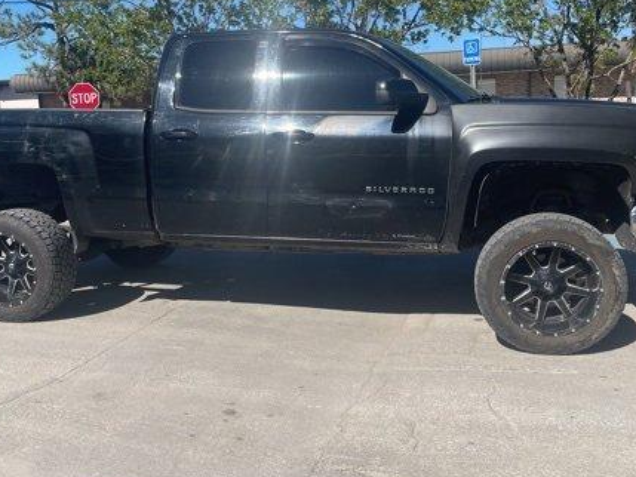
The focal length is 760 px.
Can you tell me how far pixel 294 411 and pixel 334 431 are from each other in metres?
0.32

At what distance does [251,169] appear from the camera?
5.06m

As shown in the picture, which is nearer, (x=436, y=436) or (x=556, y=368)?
(x=436, y=436)

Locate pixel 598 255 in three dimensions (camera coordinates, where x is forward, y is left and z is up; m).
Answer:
(4.57, -1.67, -0.10)

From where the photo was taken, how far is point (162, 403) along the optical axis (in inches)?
159

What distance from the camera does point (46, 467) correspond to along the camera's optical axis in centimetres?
333

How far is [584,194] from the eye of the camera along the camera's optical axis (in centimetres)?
520

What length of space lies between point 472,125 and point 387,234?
0.88 metres

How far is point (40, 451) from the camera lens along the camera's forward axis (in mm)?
3481

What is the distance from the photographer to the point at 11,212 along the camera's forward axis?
5.52 metres

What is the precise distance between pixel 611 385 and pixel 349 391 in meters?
1.43

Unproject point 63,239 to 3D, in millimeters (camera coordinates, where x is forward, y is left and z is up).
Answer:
(5455, 1857, -5)

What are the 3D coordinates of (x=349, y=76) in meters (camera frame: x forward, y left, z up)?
(5.00, -0.20, 1.07)

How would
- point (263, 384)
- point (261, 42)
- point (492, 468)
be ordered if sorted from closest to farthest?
point (492, 468) < point (263, 384) < point (261, 42)

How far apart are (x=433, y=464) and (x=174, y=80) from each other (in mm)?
3226

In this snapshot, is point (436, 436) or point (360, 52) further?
point (360, 52)

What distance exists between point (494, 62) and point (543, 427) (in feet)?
93.6

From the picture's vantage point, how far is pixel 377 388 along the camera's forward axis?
422cm

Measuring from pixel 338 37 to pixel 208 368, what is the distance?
2.32 meters

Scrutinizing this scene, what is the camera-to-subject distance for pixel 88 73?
21.5 meters

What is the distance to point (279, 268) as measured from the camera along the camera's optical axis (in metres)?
7.21

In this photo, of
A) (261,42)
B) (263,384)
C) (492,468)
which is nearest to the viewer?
(492,468)
